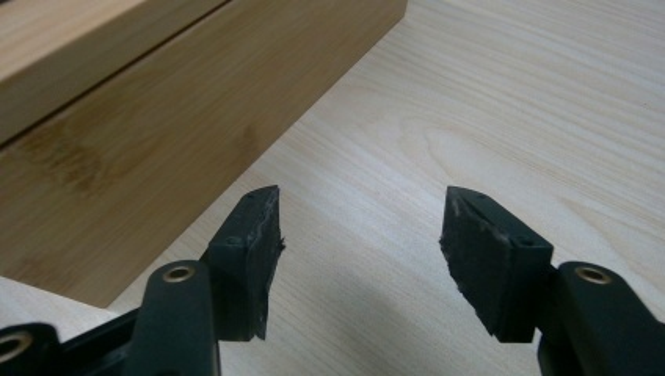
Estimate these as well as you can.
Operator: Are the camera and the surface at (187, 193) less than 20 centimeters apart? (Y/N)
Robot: Y
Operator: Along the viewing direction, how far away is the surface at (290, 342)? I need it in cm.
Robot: 12.3 centimeters
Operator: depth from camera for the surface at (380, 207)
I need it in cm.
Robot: 15.2 centimeters
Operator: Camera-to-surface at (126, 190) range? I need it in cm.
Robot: 10.6 centimeters
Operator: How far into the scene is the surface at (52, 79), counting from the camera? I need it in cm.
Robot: 7.3 centimeters
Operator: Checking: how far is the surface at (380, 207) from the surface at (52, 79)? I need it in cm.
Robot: 11.8 centimeters
